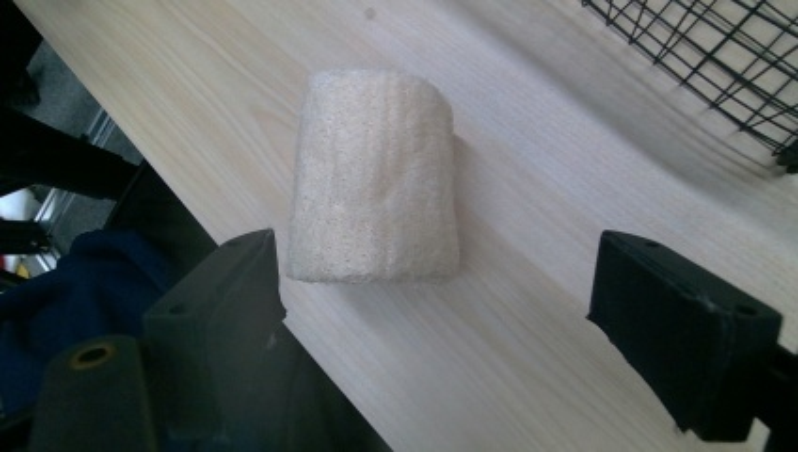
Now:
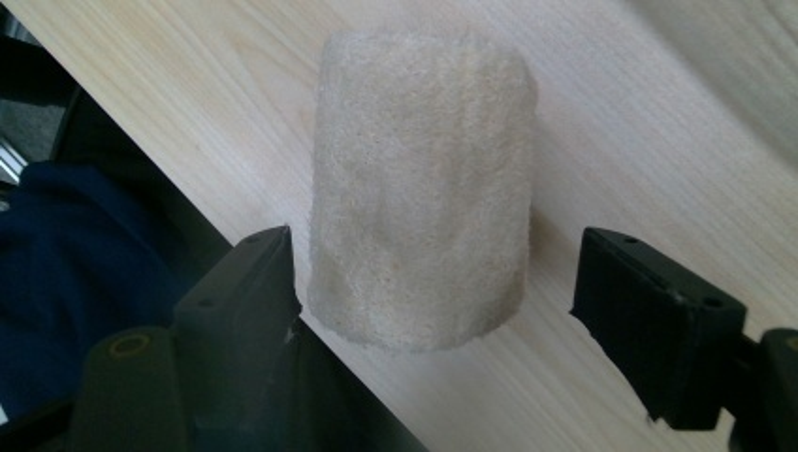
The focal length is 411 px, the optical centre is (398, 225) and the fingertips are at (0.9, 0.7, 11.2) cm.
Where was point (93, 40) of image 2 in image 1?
[154, 118]
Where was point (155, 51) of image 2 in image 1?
[197, 122]
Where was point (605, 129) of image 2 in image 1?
[518, 148]
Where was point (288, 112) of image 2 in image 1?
[289, 157]
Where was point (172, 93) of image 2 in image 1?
[205, 151]
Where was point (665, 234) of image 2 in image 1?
[575, 225]
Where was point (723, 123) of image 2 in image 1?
[600, 136]
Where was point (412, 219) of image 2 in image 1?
[354, 180]
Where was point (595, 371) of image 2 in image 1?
[541, 358]
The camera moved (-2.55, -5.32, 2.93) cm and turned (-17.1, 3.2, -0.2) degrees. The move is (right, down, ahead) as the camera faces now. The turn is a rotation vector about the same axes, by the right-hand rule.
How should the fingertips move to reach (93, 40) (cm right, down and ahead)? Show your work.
Match in image 1: (154, 118)
Lens distortion: small
Without the rotation = (154, 118) rotated by (17.1, -3.2, 0.2) degrees = (85, -38)
Parallax in y = -38 - 40 = -78 px
Pixels from centre = -38 - 225 = -263 px
Depth = (focal length * move down - pixels from centre * move ahead) / parallax = (411 * (-5.32) - (-263) * 2.93) / (-78) = (-2186.52 - (-770.59)) / (-78) = -1415.93 / (-78) = 18.2 cm
Right of the camera: about -13.7 cm
Down from the camera: about -8.3 cm
From the fingertips = (right, down, depth) - fingertips = (-13.7, -8.3, 18.2) - (0.9, 0.7, 11.2) = (-14.6, -9.0, 7.0) cm
Between the fingers? no
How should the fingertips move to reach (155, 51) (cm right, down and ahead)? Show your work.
Match in image 1: (197, 122)
Lens distortion: small
Without the rotation = (197, 122) rotated by (17.1, -3.2, 0.2) degrees = (138, -31)
Parallax in y = -31 - 51 = -82 px
Pixels from centre = -31 - 225 = -256 px
Depth = (focal length * move down - pixels from centre * move ahead) / parallax = (411 * (-5.32) - (-256) * 2.93) / (-82) = (-2186.52 - (-750.08)) / (-82) = -1436.44 / (-82) = 17.5 cm
Right of the camera = (x - centre x) * depth / focal length = (155 - 398) * 17.5 / 411 = -10.3 cm
Down from the camera = (y - centre y) * depth / focal length = (51 - 225) * 17.5 / 411 = -7.4 cm
From the fingertips = (right, down, depth) - fingertips = (-10.3, -7.4, 17.5) - (0.9, 0.7, 11.2) = (-11.2, -8.1, 6.3) cm
Between the fingers? no
